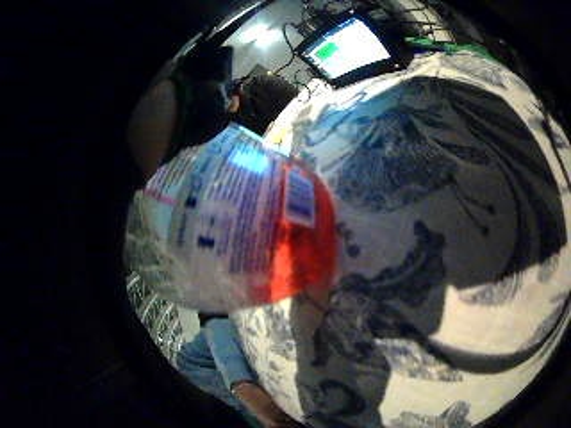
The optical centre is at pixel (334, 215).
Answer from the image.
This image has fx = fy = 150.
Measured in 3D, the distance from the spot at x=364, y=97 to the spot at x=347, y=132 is 53 mm.
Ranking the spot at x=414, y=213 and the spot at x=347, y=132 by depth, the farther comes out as the spot at x=347, y=132.
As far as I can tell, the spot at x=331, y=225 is 94 mm from the camera.
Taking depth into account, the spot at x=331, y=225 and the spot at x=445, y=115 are 107 mm apart.
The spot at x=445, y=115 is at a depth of 60 mm.
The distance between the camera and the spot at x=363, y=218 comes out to 85 mm.
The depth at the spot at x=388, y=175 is 81 mm.
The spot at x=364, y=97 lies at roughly 117 mm from the camera.
